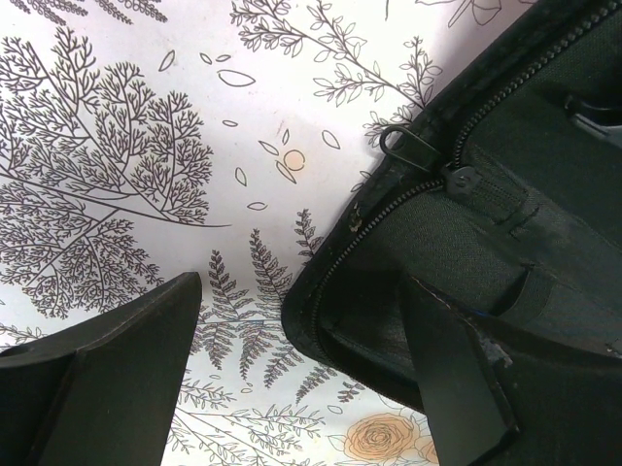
side-to-side offset of the black pouch from fingertips
[m] Return JSON. Count right as positive.
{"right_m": 0.068}

What's the distance to the black pouch from the camera position? [m] Return JSON.
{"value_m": 0.137}

